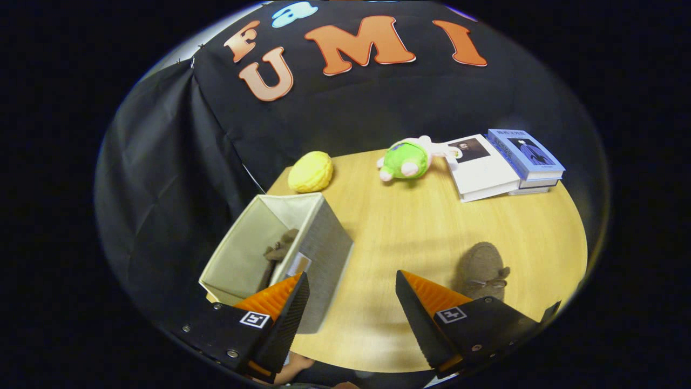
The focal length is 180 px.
- nearest pick (the yellow round plush at x=310, y=172, the brown shoe at x=278, y=254): The brown shoe
- distance camera to the grey fabric storage box at x=324, y=237: 26 cm
- sensor-to-wooden table at x=410, y=227 distance: 37 cm
- closest between the surface at x=442, y=297 and the surface at x=317, y=237: The surface at x=442, y=297
